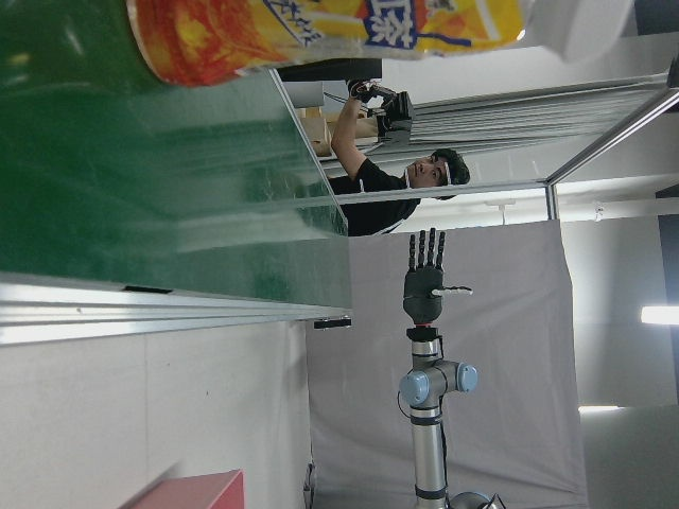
distance from camera to point (143, 137)? Use a full sentence.
Point (143, 137) has a depth from the camera of 22.8 centimeters.

distance from camera to point (93, 439)? Use a full sentence.
Point (93, 439) has a depth from the camera of 51.2 centimeters.

distance from camera to point (155, 17)? Use a full sentence.
Point (155, 17) has a depth from the camera of 22.6 centimeters.

distance from camera to point (246, 388)? Use a full sentence.
Point (246, 388) has a depth from the camera of 104.1 centimeters.

distance from camera to point (379, 407)? Use a full sentence.
Point (379, 407) has a depth from the camera of 175.2 centimeters.

distance from camera to point (308, 427)? Use a full sentence.
Point (308, 427) has a depth from the camera of 175.2 centimeters.

So how far is point (143, 137) from point (155, 17)? Use a full sentence.
The estimated distance from point (155, 17) to point (143, 137) is 5.5 centimeters.

